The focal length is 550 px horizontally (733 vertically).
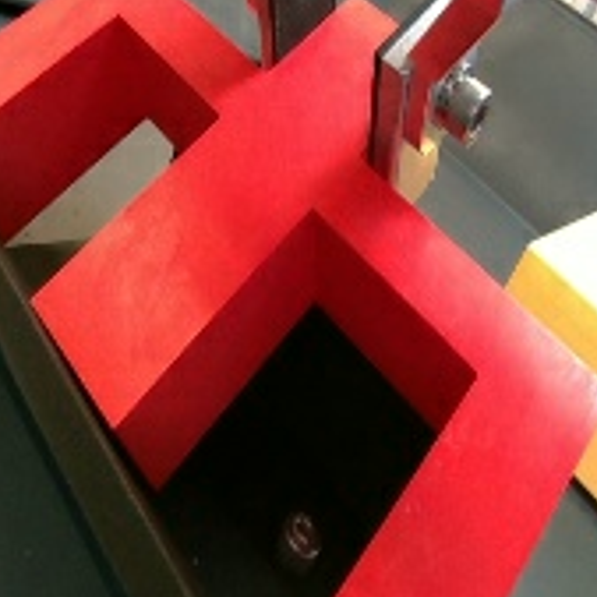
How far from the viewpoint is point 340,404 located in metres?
0.155

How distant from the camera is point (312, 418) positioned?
0.161 metres

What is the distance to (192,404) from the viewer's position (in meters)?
0.120

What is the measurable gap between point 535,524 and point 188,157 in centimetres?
9.0

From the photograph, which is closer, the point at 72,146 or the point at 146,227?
the point at 146,227

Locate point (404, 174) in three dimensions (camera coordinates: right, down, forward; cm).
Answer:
(2.6, -2.3, 13.4)

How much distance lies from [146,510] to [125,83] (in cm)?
10.7

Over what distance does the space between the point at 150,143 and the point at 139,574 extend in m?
0.200

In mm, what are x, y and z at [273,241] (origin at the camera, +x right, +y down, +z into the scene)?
(-5, -9, 117)

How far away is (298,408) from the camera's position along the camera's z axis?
16.3 cm

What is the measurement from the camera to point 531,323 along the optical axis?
107 mm

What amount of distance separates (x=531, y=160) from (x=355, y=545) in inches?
17.41

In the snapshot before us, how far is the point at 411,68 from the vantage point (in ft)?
0.356

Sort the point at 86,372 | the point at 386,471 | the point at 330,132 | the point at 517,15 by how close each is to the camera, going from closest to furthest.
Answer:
the point at 86,372 → the point at 330,132 → the point at 386,471 → the point at 517,15

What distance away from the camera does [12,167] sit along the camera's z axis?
0.148 meters

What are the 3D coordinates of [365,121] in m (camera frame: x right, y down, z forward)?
(0.016, -0.031, 0.128)

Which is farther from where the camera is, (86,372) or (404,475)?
(404,475)

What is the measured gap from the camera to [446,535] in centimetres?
9.3

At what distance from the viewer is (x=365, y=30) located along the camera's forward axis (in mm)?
140

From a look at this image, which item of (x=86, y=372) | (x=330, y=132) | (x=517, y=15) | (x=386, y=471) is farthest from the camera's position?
(x=517, y=15)

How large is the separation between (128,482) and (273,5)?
0.282ft

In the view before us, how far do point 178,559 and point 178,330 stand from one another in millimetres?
34

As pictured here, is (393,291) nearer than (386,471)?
Yes
